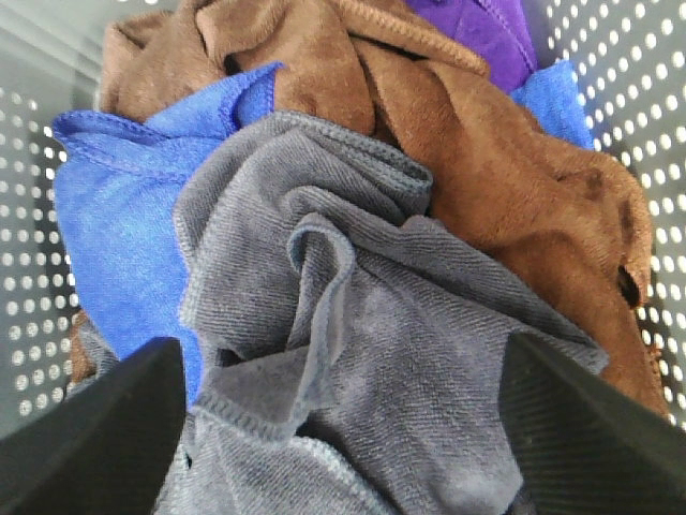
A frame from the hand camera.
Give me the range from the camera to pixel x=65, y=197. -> Around 22.3 cm
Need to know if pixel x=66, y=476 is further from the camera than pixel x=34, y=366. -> No
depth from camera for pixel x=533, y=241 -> Around 19.3 cm
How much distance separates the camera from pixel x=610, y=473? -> Around 7.8 cm
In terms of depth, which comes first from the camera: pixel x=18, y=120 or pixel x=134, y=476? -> Pixel x=134, y=476
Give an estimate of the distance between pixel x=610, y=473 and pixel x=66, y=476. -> Around 7.6 cm
